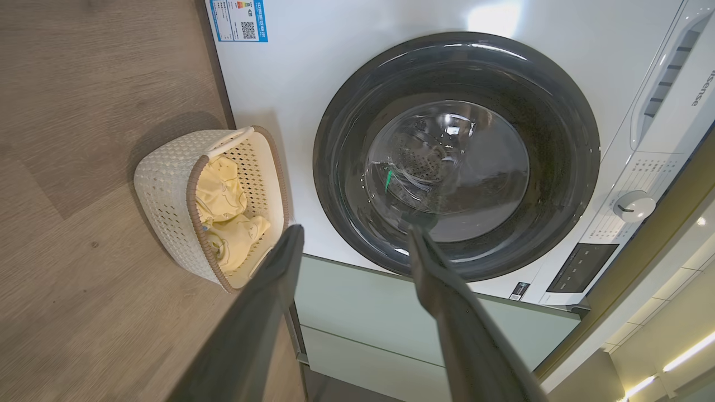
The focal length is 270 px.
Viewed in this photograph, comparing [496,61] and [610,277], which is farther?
[610,277]

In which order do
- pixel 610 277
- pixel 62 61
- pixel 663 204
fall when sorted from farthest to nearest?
pixel 610 277 > pixel 663 204 > pixel 62 61

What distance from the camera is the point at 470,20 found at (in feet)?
1.262

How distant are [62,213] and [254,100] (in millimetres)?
352

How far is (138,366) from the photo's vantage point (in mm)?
483

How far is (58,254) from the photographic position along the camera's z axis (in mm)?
344

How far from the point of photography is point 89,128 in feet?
1.186

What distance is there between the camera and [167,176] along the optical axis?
396 mm

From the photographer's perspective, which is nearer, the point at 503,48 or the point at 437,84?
the point at 503,48

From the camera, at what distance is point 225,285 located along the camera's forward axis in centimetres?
47.4

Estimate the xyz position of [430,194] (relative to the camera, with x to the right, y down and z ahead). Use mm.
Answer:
(154, 3, 578)

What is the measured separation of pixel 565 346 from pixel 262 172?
860mm

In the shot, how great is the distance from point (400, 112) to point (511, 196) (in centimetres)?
26.4

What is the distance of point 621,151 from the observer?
1.364 feet

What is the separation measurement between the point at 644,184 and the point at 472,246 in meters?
0.301

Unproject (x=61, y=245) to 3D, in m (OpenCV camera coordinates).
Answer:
(-0.396, 0.070, 0.347)

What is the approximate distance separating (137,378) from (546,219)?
0.794 m

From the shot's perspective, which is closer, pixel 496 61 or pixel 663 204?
pixel 496 61

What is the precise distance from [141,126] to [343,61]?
346 mm

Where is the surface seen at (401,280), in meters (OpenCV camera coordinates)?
(0.117, 0.231, 0.733)

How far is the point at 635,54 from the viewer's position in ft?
1.141

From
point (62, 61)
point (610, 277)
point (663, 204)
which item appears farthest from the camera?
point (610, 277)

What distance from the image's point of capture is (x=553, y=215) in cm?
46.8
